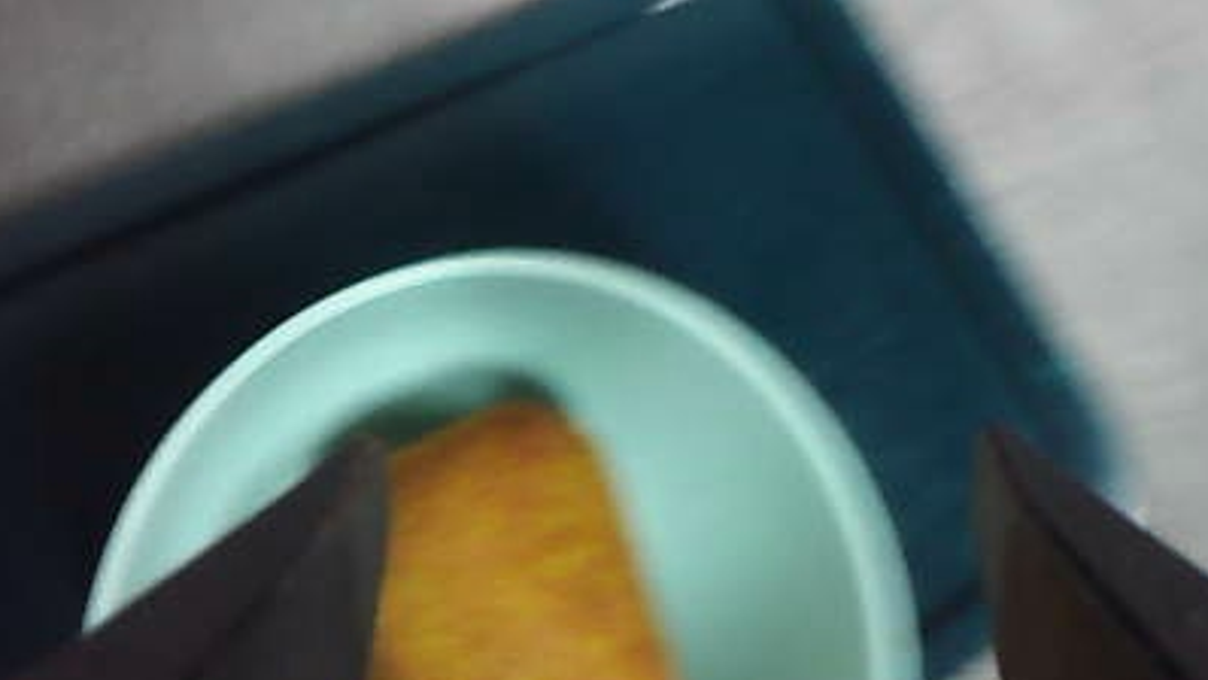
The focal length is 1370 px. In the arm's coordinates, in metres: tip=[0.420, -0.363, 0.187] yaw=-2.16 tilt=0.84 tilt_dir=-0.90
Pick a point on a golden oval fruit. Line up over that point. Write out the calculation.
Golden oval fruit: pixel (514, 629)
Spot straight below the gripper: (470, 610)
Offset right in the image ≈ 0.008 m
Offset up in the image ≈ -0.003 m
Image right, in the arm's axes = (cos(yaw), sin(yaw)) = (cos(-2.16), sin(-2.16)) = (-0.556, -0.831)
Image up, in the arm's axes = (-sin(yaw), cos(yaw)) = (0.831, -0.556)
Move = offset right × image right + offset up × image up = 0.008 × (-0.556, -0.831) + (-0.003) × (0.831, -0.556) = (-0.007, -0.005) m
Target = tip + move = (0.420, -0.363) + (-0.007, -0.005) = (0.413, -0.368) m
Length of the move = √((-0.007)² + (-0.005)²) = 0.009 m
Already lined up (within 0.02 m)? 0.009 < 0.02, so yes
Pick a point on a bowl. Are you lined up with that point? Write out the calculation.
Bowl: pixel (827, 487)
Spot straight below the gripper: (470, 610)
Offset right in the image ≈ 0.057 m
Offset up in the image ≈ 0.020 m
Image right, in the arm's axes = (cos(yaw), sin(yaw)) = (cos(-2.16), sin(-2.16)) = (-0.556, -0.831)
Image up, in the arm's axes = (-sin(yaw), cos(yaw)) = (0.831, -0.556)
Move = offset right × image right + offset up × image up = 0.057 × (-0.556, -0.831) + 0.020 × (0.831, -0.556) = (-0.015, -0.058) m
Target = tip + move = (0.420, -0.363) + (-0.015, -0.058) = (0.405, -0.421) m
Length of the move = √((-0.015)² + (-0.058)²) = 0.060 m
Lined up (within 0.02 m)? 0.060 ≥ 0.02, so no
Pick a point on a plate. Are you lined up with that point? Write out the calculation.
Plate: pixel (845, 144)
Spot straight below the gripper: (470, 610)
Offset right in the image ≈ 0.086 m
Offset up in the image ≈ 0.107 m
Image right, in the arm's axes = (cos(yaw), sin(yaw)) = (cos(-2.16), sin(-2.16)) = (-0.556, -0.831)
Image up, in the arm's axes = (-sin(yaw), cos(yaw)) = (0.831, -0.556)
Move = offset right × image right + offset up × image up = 0.086 × (-0.556, -0.831) + 0.107 × (0.831, -0.556) = (0.041, -0.131) m
Target = tip + move = (0.420, -0.363) + (0.041, -0.131) = (0.461, -0.494) m
Length of the move = √(0.041² + (-0.131)²) = 0.137 m
Lined up (within 0.02 m)? 0.137 ≥ 0.02, so no
